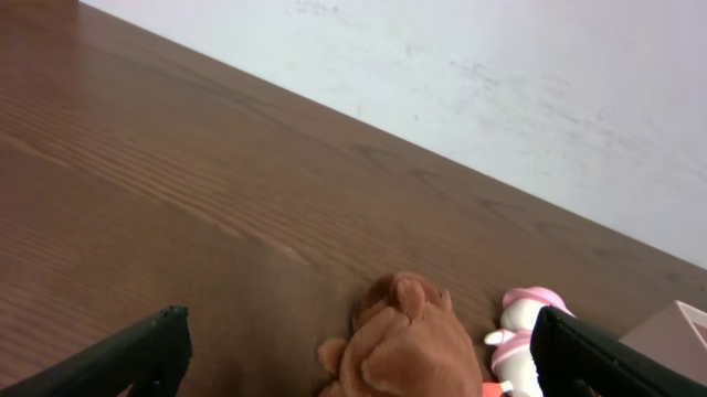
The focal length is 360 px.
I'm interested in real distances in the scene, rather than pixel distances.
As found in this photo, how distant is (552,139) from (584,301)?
0.26 meters

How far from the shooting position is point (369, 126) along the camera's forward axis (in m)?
0.60

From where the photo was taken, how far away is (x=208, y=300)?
25.5cm

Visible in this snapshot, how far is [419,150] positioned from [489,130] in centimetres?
11.6

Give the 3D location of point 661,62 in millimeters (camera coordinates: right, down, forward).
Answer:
(415, -187, 483)

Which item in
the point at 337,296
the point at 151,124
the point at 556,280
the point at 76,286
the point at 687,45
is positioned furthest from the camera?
the point at 687,45

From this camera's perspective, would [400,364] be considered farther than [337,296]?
No

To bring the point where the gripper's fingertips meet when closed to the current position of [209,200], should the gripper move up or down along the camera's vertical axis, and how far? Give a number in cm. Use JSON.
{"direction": "up", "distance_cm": 3.3}

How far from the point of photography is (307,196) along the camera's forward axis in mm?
390

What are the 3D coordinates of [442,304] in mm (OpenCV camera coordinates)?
(55, 68, 230)

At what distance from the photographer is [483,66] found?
0.53 metres

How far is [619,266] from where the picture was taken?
0.53 m

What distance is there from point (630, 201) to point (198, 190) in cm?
66.2

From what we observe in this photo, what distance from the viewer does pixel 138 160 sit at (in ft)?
1.12

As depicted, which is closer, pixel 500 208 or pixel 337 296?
pixel 337 296

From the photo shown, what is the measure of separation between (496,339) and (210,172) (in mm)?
307

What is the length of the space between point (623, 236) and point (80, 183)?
30.51 inches

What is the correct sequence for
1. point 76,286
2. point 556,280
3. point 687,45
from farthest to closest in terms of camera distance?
point 687,45 → point 556,280 → point 76,286

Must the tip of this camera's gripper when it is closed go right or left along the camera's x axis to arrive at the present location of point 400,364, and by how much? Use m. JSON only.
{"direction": "right", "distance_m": 0.023}

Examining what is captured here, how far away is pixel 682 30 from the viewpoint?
461mm

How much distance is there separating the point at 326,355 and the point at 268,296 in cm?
6.8

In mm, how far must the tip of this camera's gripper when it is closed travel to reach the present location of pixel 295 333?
181

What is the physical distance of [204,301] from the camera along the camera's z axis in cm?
25.3

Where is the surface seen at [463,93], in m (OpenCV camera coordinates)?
(0.164, -0.163, 0.550)

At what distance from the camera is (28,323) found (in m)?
0.20

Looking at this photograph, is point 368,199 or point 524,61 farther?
point 524,61

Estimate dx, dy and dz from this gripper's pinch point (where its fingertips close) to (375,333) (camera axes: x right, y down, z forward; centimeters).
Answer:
(1.1, 4.2, 10.6)
